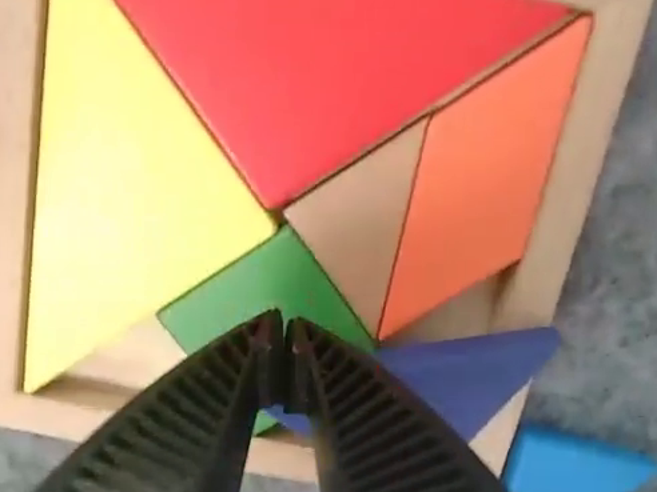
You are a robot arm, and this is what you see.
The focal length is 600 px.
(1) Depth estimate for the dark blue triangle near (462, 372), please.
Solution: 12.3cm.
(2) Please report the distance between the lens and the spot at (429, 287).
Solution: 12.9cm.
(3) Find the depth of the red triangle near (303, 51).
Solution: 11.5cm.
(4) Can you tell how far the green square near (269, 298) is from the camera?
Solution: 12.9cm.
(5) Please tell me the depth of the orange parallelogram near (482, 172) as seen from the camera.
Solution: 12.2cm.
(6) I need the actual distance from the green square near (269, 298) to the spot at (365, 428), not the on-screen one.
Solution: 4.2cm.
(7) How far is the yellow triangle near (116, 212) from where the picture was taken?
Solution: 12.4cm.
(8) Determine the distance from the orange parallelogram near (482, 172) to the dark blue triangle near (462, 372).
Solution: 4.0cm.
